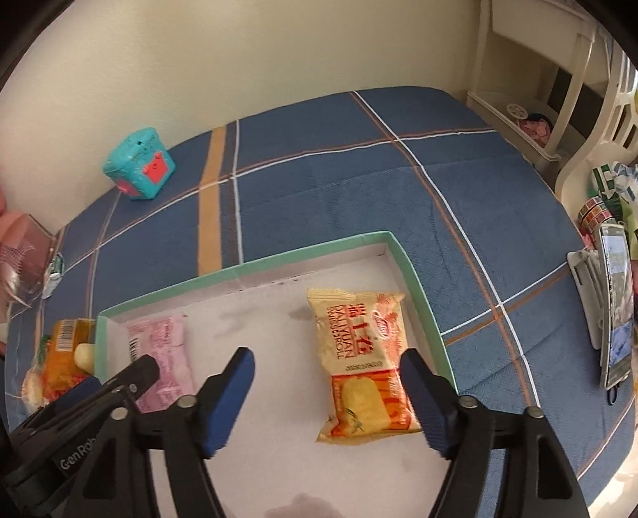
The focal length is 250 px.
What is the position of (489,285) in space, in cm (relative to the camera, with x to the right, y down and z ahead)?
(14.5, 2.0, 18.0)

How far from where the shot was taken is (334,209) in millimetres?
235

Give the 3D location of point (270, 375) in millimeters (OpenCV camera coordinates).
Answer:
(-35, 84, 168)

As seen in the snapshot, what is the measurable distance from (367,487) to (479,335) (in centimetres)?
14.2

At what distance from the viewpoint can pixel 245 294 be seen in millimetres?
203

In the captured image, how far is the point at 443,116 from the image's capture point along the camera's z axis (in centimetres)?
31.4

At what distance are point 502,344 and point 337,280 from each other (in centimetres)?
14.8

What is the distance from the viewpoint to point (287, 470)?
0.427 feet

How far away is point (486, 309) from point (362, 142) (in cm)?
23.2

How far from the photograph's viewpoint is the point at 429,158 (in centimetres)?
26.1

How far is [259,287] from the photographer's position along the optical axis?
0.204 metres

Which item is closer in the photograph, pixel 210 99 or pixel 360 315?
pixel 360 315

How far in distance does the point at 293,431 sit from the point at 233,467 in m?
0.060

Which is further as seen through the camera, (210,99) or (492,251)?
(210,99)

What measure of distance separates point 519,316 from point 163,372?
0.937 ft

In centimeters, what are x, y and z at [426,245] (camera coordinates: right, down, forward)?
(9.3, -1.3, 20.6)

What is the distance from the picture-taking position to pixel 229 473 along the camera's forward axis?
130 mm

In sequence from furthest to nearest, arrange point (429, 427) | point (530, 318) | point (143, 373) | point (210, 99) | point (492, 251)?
point (210, 99), point (492, 251), point (530, 318), point (143, 373), point (429, 427)

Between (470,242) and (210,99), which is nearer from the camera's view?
(470,242)

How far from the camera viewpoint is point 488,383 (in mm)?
142

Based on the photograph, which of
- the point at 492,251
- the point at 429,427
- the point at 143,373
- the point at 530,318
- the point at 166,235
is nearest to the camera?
the point at 429,427

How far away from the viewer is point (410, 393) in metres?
0.088

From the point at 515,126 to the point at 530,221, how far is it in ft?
0.754
